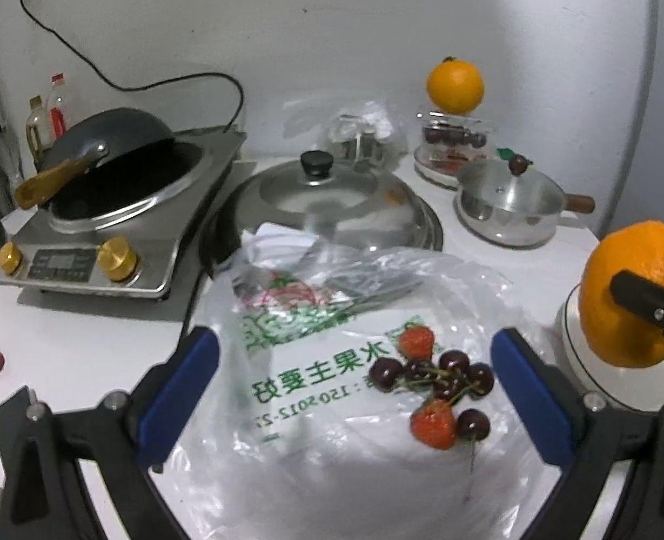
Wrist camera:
between the surface at (501, 166) and the surface at (583, 88) which is further from camera
=> The surface at (583, 88)
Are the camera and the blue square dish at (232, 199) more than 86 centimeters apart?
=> Not found
Give me the direct distance from the surface at (566, 327) to the surface at (338, 458). Report lengths in centimetres.
=> Approx. 23.2 centimeters
Point to a wok, then give the depth in centimetres.
=> (122, 132), 41.2 centimeters
